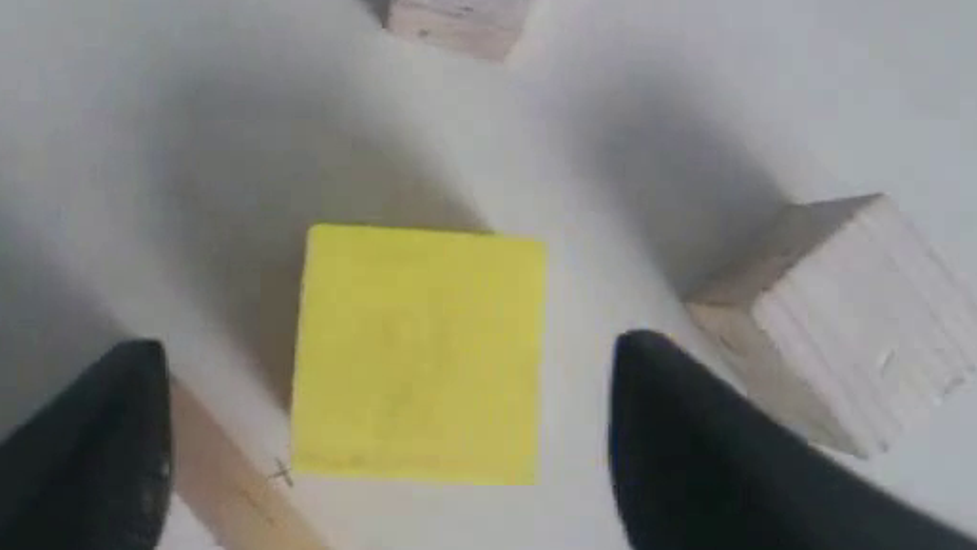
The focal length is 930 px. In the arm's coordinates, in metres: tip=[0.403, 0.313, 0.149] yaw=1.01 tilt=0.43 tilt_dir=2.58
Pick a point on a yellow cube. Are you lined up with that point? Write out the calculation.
Yellow cube: at (422, 322)
Spot straight below the gripper: (376, 312)
Error right in the image ≈ 0.010 m
Error up in the image ≈ -0.002 m
Image right, in the arm's axes = (cos(yaw), sin(yaw)) = (cos(1.01), sin(1.01)) = (0.532, 0.847)
Image up, in the arm's axes = (-sin(yaw), cos(yaw)) = (-0.847, 0.532)
Move = error right · image right + error up · image up = 0.010 · (0.532, 0.847) + (-0.002) · (-0.847, 0.532) = (0.007, 0.007) m
New position = tip + move = (0.403, 0.313) + (0.007, 0.007) = (0.410, 0.320) m
Distance to move = √(0.007² + 0.007²) = 0.010 m
Lined up (within 0.02 m)? 0.010 < 0.02, so yes
